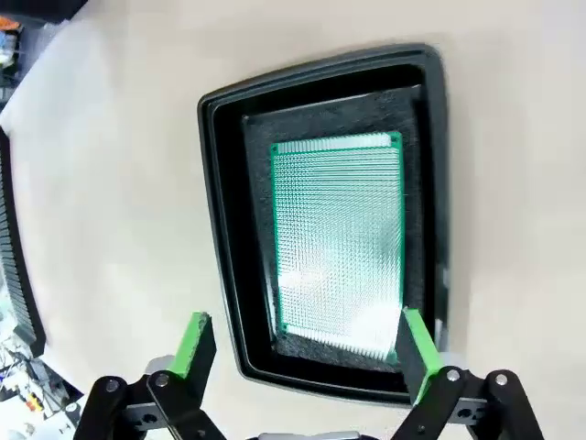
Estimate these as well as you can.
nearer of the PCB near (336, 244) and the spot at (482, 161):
spot at (482, 161)
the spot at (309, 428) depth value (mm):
245
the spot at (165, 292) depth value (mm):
289
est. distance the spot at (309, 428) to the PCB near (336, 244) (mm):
171
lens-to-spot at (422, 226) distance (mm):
165
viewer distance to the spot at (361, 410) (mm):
218
